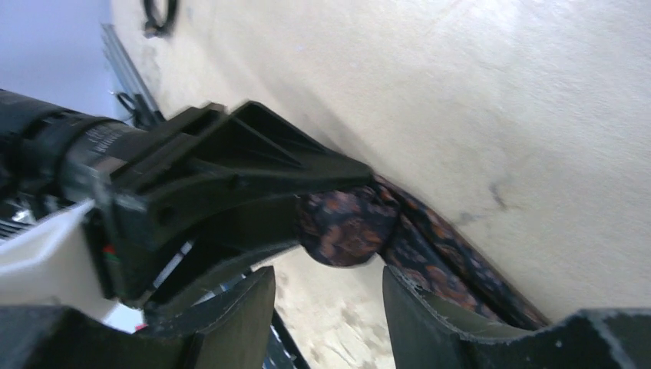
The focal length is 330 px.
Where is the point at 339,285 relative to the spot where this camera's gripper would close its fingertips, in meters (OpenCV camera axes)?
(0.008, 0.035, 0.098)

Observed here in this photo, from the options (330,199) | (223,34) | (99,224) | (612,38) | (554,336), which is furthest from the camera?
(223,34)

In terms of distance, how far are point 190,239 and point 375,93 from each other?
12.7cm

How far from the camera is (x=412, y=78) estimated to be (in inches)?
6.29

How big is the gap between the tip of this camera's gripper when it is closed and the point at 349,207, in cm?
3.9

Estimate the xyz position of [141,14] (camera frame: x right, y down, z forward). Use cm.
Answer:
(-26.7, -24.4, 46.3)

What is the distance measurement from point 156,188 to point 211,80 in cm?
24.4

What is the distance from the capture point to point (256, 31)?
0.26 meters

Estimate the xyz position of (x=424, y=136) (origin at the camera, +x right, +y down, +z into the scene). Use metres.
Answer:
(0.046, -0.025, 0.162)

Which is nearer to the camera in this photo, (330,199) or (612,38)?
(612,38)

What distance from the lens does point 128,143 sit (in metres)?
0.14

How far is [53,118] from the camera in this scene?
16.2 centimetres

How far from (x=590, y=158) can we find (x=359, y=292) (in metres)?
0.16

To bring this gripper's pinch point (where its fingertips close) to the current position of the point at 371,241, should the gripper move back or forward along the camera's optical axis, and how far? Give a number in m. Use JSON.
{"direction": "forward", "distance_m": 0.034}

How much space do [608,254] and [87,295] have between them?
19.4 cm

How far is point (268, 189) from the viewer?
15.6 cm

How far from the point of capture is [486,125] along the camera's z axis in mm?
138

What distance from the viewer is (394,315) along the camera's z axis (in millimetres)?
106

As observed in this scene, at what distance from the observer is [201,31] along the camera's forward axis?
32.9 cm

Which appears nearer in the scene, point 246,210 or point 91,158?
point 91,158

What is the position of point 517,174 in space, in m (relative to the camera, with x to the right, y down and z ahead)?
(0.075, -0.006, 0.133)

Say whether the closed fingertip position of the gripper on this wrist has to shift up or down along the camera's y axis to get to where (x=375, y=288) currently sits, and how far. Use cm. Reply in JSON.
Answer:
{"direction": "down", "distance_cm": 2.8}

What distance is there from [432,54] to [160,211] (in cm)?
13.0

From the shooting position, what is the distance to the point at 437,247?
0.17 meters

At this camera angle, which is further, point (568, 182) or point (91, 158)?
point (91, 158)

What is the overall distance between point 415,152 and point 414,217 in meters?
0.03

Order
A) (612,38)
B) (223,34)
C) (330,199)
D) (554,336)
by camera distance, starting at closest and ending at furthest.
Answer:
1. (554,336)
2. (612,38)
3. (330,199)
4. (223,34)
